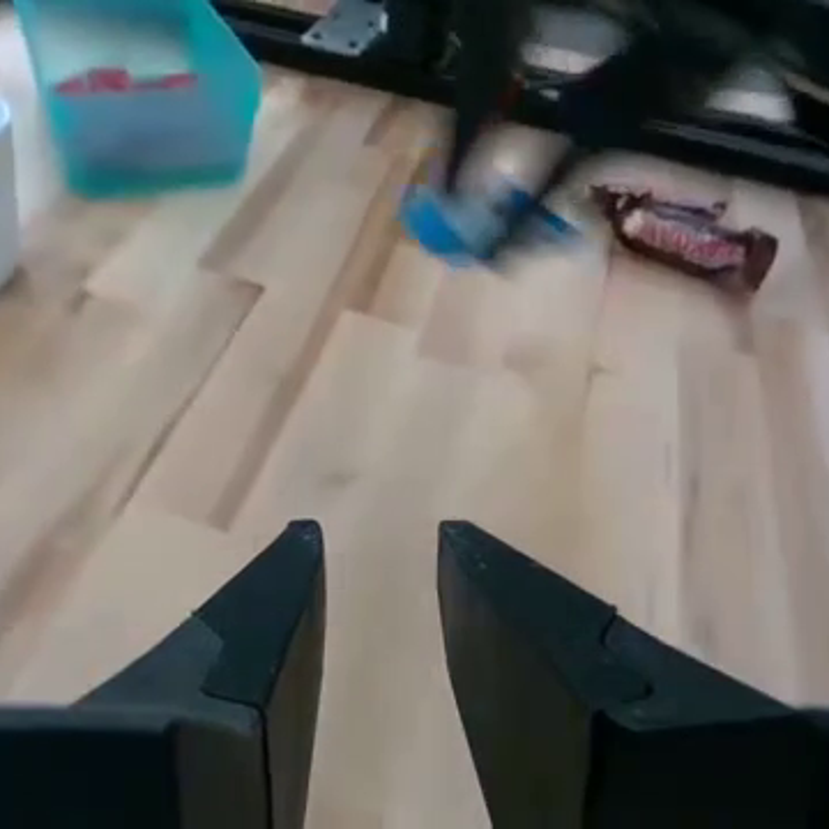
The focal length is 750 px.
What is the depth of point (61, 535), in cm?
28.7
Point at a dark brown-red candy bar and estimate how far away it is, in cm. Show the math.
Pixel: (673, 233)
Edge pixels: (599, 206), (767, 269)
Apparent size = sqrt((767 - 599)^2 + (269 - 206)^2) = 179 px
Physical size ≈ 10.9 cm
Depth = focal length * physical size / apparent size = 750 * 10.9 / 179 = 45.7 cm
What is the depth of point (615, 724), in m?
0.056
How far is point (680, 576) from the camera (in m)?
0.302
